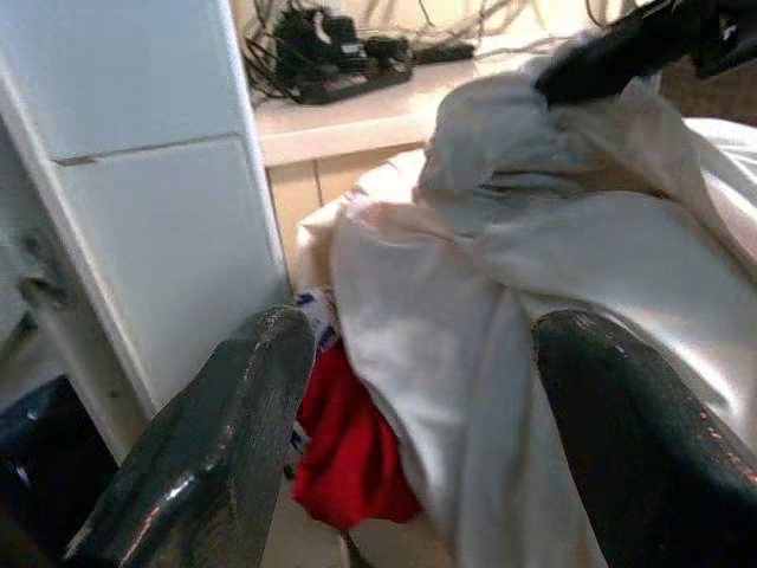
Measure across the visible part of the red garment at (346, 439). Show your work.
True span ≈ 5.4 cm
Opposite edges: (301, 455), (388, 425)
Apparent span = √((388 − 301)² + (455 − 425)²) = 92 px
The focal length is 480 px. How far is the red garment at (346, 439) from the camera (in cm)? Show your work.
Distance from the camera = focal length × true span / apparent span = 480 × 5.4 / 92 = 28.2 cm
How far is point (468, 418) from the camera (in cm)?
25.2
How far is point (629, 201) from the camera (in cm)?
24.5
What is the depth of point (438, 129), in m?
0.30
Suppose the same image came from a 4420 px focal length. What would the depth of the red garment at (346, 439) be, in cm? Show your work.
Distance from the camera = focal length × true span / apparent span = 4420 × 5.4 / 92 = 259.4 cm
